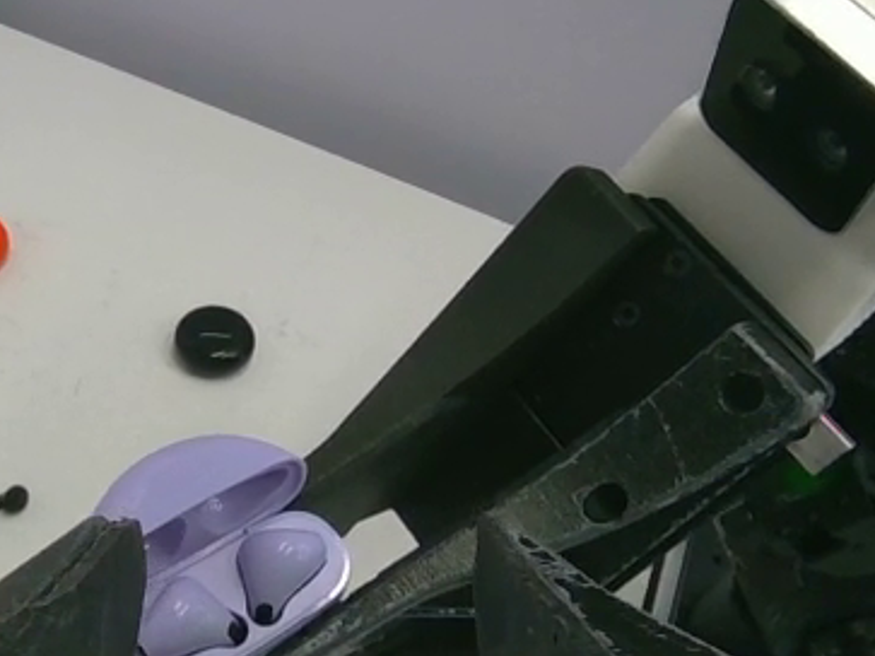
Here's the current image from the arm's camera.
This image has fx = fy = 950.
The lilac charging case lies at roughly 170 mm from the camera.
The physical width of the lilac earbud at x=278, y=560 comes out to 16 mm.
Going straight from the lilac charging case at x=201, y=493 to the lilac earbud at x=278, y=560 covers 20 mm.
